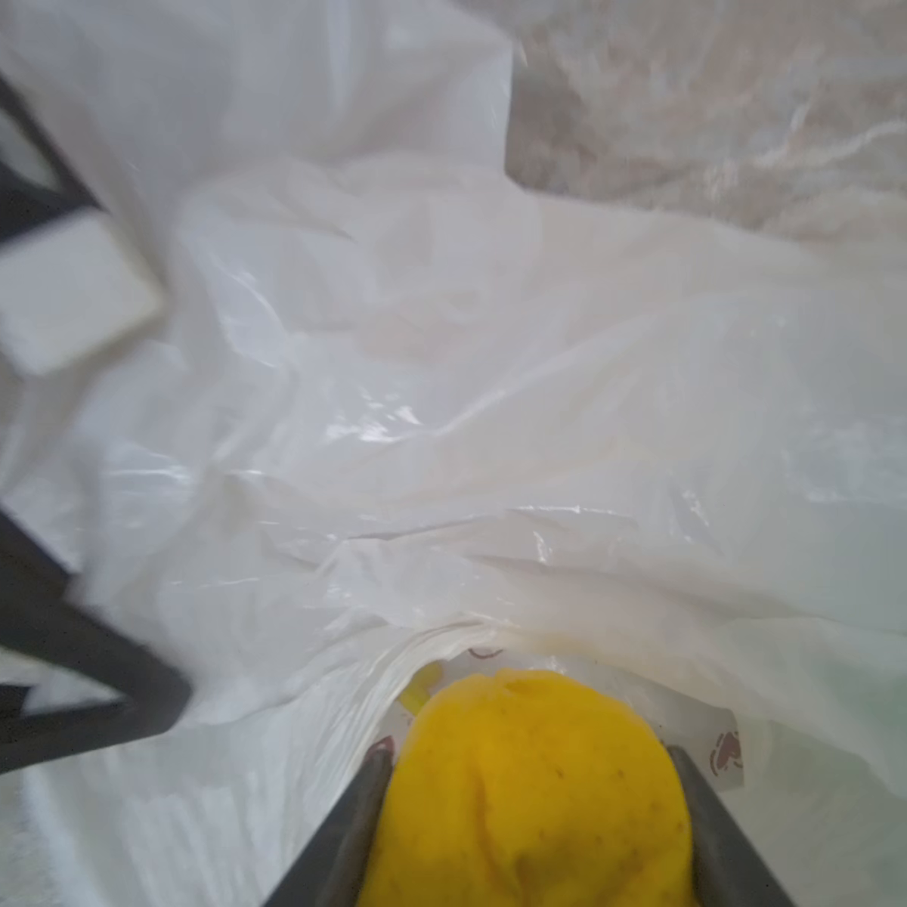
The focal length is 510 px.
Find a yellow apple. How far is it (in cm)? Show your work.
Location: (525, 794)
Edges: (389, 788), (682, 788)
Size in the image = 682 - 389 = 293 px
Actual size ≈ 4.3 cm
Depth = focal length * actual size / size in the image = 510 * 4.3 / 293 = 7.5 cm
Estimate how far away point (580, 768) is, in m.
0.08
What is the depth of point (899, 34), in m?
0.29
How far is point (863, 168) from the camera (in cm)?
26.8
